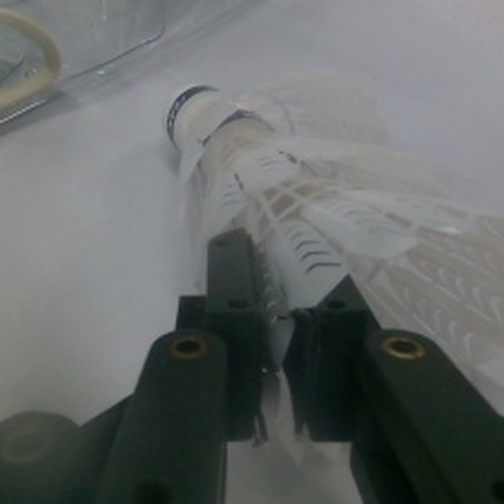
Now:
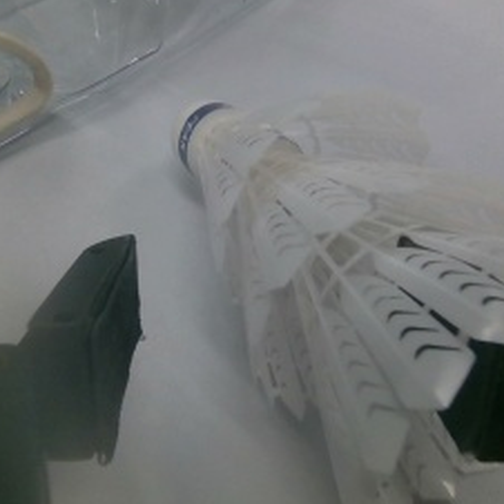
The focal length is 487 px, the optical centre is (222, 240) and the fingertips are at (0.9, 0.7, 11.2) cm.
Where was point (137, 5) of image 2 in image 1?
out of view
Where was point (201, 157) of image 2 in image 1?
[184, 133]
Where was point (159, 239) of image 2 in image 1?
[144, 209]
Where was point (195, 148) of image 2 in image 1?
[180, 125]
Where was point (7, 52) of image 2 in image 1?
[22, 32]
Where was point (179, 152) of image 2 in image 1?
[167, 130]
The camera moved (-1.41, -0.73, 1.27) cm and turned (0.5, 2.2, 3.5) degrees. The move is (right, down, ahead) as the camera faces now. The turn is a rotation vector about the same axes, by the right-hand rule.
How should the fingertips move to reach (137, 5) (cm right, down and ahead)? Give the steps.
Match in image 1: out of view, so can't triangulate
Depth by eye ≈ 24.9 cm
Right of the camera = (x - centre x) · depth / focal length = (137 - 222) · 24.9 / 487 = -4.3 cm
Down from the camera = (y - centre y) · depth / focal length = (5 - 240) · 24.9 / 487 = -12.0 cm
From the fingertips = (right, down, depth) - fingertips = (-4.3, -12.0, 24.9) - (0.9, 0.7, 11.2) = (-5.2, -12.7, 13.7) cm
Between the fingers? no
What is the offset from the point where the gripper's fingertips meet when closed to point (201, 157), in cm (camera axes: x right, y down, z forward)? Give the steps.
Match in image 1: (184, 133)
Lens distortion: small
Without the rotation = (184, 133) rotated by (-0.5, -2.2, -3.5) degrees = (159, 140)
Disparity in x = 159 - 201 = -42 px
Pixels from centre = 159 - 222 = -63 px
Depth = (focal length · move right - pixels from centre · move ahead) / disparity = (487 · (-1.41) - (-63) · 1.27) / (-42) = (-686.67 - (-80.01)) / (-42) = -606.66 / (-42) = 14.4 cm
Right of the camera = (x - centre x) · depth / focal length = (201 - 222) · 14.4 / 487 = -0.6 cm
Down from the camera = (y - centre y) · depth / focal length = (157 - 240) · 14.4 / 487 = -2.5 cm
From the fingertips = (right, down, depth) - fingertips = (-0.6, -2.5, 14.4) - (0.9, 0.7, 11.2) = (-1.5, -3.2, 3.2) cm
Between the fingers? no
